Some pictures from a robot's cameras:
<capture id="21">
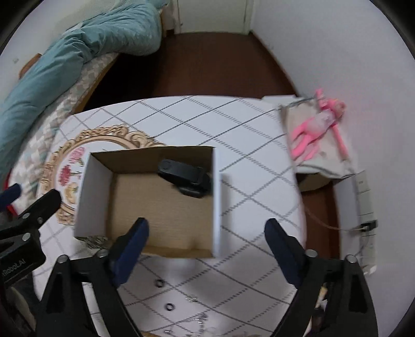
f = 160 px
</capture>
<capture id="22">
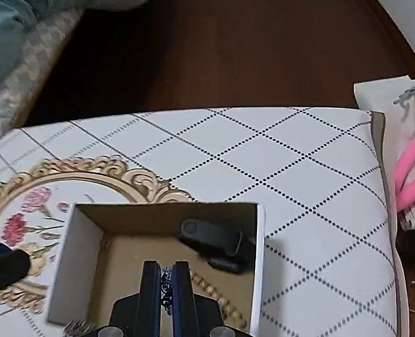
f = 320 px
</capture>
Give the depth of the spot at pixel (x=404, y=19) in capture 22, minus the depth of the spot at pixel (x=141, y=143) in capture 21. 68.6 centimeters.
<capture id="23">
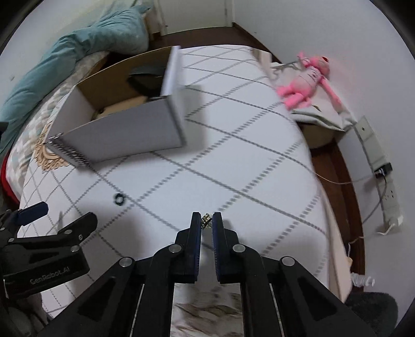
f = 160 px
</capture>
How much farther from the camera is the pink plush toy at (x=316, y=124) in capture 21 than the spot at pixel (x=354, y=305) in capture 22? 26.5 centimeters.
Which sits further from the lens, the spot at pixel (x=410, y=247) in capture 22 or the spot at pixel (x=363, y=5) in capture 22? The spot at pixel (x=363, y=5) in capture 22.
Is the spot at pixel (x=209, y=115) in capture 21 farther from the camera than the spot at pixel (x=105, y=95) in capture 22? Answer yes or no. No.
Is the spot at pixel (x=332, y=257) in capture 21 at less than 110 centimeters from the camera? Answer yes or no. Yes.
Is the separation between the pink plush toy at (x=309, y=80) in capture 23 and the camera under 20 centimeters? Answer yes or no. No.
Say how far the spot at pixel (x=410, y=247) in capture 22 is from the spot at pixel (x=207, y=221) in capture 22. Approx. 53.9 centimeters.
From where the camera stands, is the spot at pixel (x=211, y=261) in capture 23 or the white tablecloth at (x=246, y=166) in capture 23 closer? The spot at pixel (x=211, y=261) in capture 23.
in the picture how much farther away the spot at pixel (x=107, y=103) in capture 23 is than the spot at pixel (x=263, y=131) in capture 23 Approx. 4.5 centimeters.
